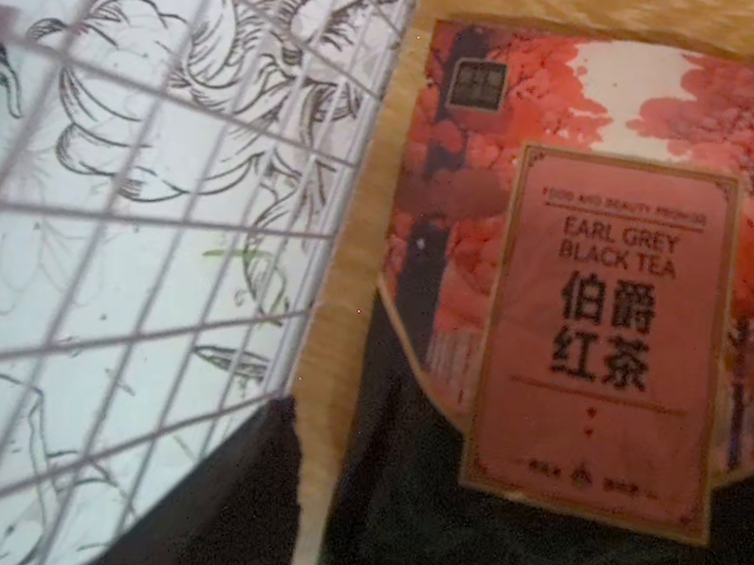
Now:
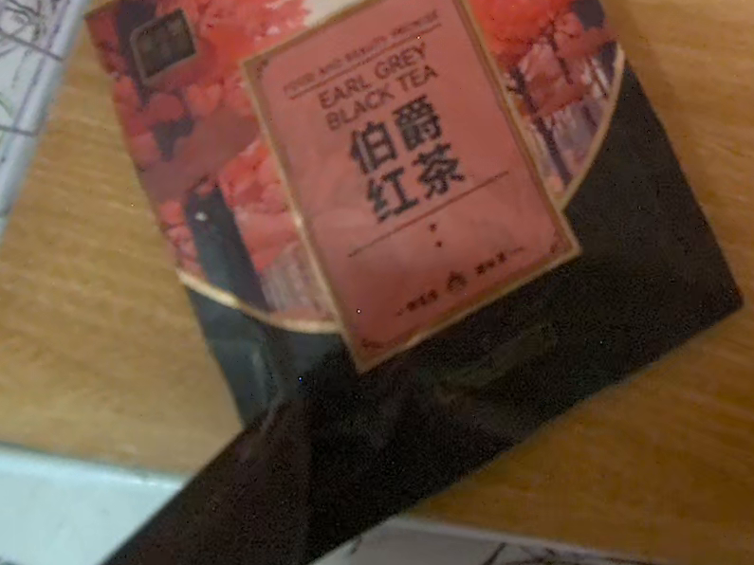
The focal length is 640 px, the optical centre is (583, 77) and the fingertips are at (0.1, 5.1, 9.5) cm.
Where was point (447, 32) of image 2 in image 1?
[704, 243]
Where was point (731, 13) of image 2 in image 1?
out of view
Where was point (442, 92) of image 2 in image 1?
[669, 295]
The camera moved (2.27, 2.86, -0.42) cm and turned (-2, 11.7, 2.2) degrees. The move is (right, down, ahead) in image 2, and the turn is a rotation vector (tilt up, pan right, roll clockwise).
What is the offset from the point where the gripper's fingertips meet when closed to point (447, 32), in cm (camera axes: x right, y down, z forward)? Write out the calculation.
Same point in image 1: (704, 243)
Lens distortion: small
Without the rotation = (704, 243) rotated by (2, -11.7, -2.2) degrees = (577, 214)
Parallax in y = 214 - 32 = 182 px
Pixels from centre = 214 - 77 = 137 px
Depth = (focal length * move down - pixels from centre * move ahead) / parallax = (640 * 2.86 - 137 * (-0.42)) / 182 = (1830.4 - (-57.54)) / 182 = 1887.94 / 182 = 10.4 cm
Right of the camera = (x - centre x) * depth / focal length = (447 - 583) * 10.4 / 640 = -2.2 cm
Down from the camera = (y - centre y) * depth / focal length = (32 - 77) * 10.4 / 640 = -0.7 cm
From the fingertips = (right, down, depth) - fingertips = (-2.2, -0.7, 10.4) - (0.1, 5.1, 9.5) = (-2.3, -5.8, 0.9) cm
Between the fingers? no
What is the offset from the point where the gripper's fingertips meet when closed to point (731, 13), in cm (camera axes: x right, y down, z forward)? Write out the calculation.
Same point in image 1: out of view, so can't triangulate
Depth: about 12.0 cm
Right of the camera = (x - centre x) * depth / focal length = (731 - 583) * 12.0 / 640 = 2.8 cm
Down from the camera = (y - centre y) * depth / focal length = (13 - 77) * 12.0 / 640 = -1.2 cm
From the fingertips = (right, down, depth) - fingertips = (2.8, -1.2, 12.0) - (0.1, 5.1, 9.5) = (2.7, -6.3, 2.5) cm
Between the fingers? no
